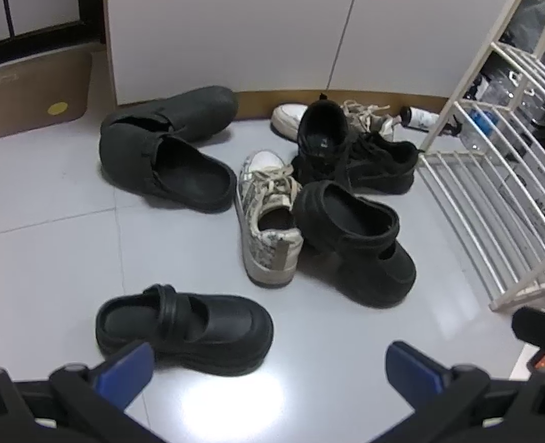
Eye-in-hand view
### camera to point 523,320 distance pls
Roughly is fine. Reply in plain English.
Approximately 16 centimeters.

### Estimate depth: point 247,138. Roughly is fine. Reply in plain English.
Point 247,138 sits about 85 centimeters away.

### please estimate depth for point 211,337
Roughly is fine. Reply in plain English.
It's roughly 47 centimeters from the lens.

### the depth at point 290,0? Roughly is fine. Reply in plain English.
That's 65 centimeters.

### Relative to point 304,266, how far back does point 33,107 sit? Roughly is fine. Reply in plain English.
About 17 centimeters further away.

